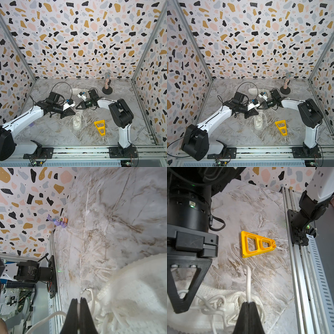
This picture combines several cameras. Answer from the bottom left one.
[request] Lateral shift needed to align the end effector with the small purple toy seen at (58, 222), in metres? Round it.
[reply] My estimate is 0.10 m to the left.
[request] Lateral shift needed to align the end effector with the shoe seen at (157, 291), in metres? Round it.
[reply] My estimate is 0.08 m to the right.
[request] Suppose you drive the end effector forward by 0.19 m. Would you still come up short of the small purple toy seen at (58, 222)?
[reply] yes
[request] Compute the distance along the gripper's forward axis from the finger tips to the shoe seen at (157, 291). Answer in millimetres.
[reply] Around 7 mm to go.
